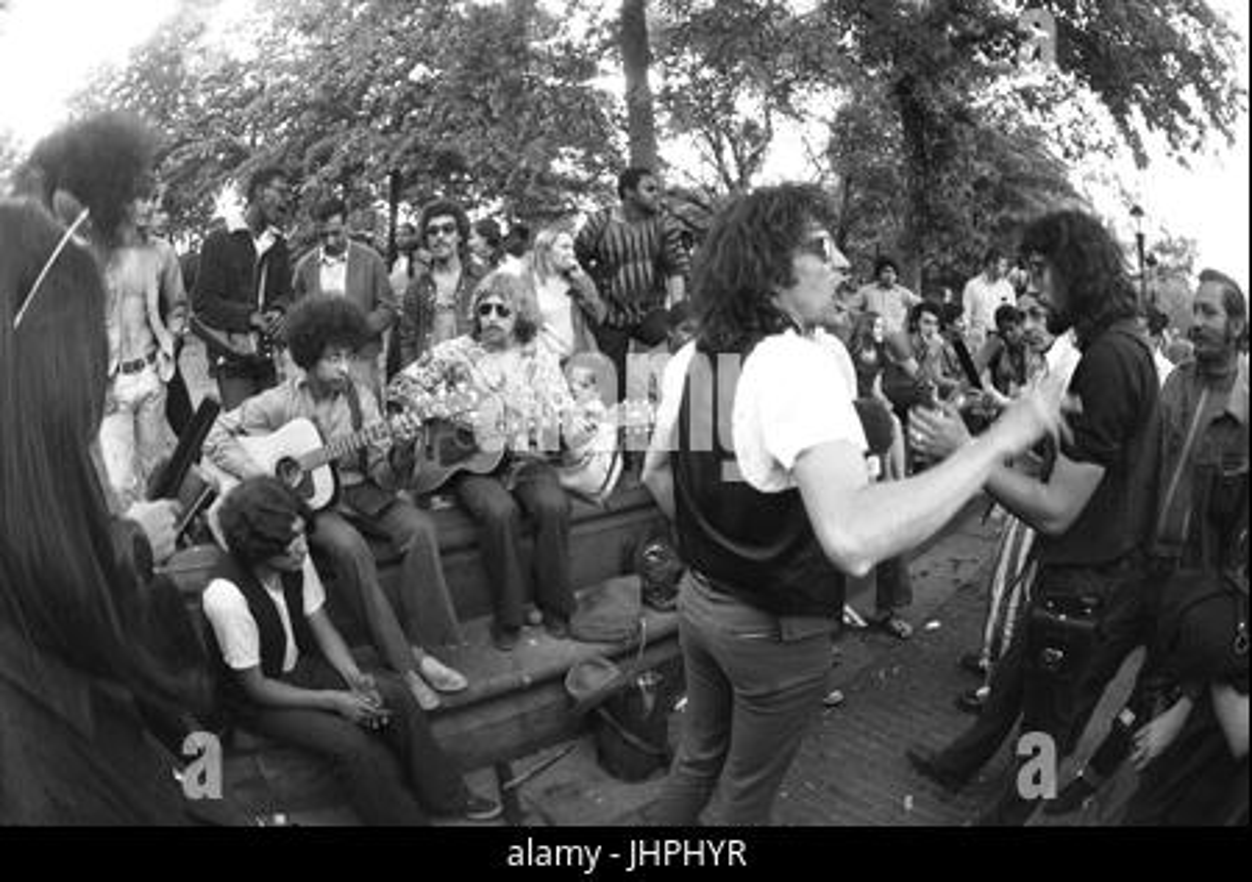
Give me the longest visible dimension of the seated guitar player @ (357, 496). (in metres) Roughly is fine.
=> Roughly 1.2m.
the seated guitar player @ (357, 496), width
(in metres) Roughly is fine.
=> Something like 0.5m.
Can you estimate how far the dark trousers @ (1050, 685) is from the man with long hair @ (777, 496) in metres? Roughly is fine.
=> 0.6m or so.
